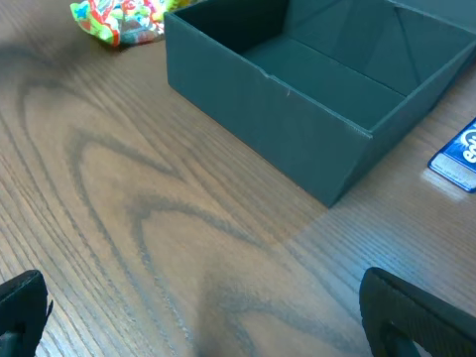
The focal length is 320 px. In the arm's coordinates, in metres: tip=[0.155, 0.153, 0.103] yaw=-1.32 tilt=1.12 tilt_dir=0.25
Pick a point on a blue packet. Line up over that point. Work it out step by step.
Blue packet: pixel (471, 158)
Going straight down, the gripper lands: below the image
Error right in the image ≈ 0.218 m
Error up in the image ≈ 0.145 m
Image right, in the arm's axes = (cos(yaw), sin(yaw)) = (cos(-1.32), sin(-1.32)) = (0.248, -0.969)
Image up, in the arm's axes = (-sin(yaw), cos(yaw)) = (0.969, 0.248)
Move = error right · image right + error up · image up = 0.218 · (0.248, -0.969) + 0.145 · (0.969, 0.248) = (0.195, -0.175) m
Goal = tip + move = (0.155, 0.153) + (0.195, -0.175) = (0.350, -0.022) m
Length of the move = √(0.195² + (-0.175)²) = 0.262 m
Lined up before the move (within 0.02 m)? 0.262 ≥ 0.02, so no
